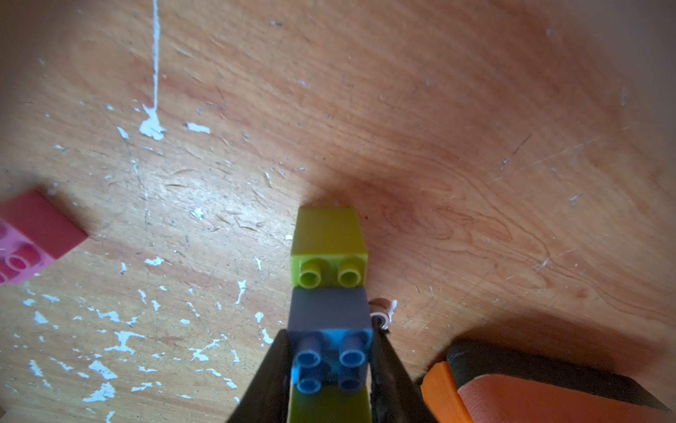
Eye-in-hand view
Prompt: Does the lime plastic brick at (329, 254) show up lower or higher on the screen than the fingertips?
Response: In the 2D image, the lime plastic brick at (329, 254) appears higher than the fingertips.

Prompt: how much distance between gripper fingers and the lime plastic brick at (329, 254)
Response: Around 34 mm to the lime plastic brick at (329, 254).

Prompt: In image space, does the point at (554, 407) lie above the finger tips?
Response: No.

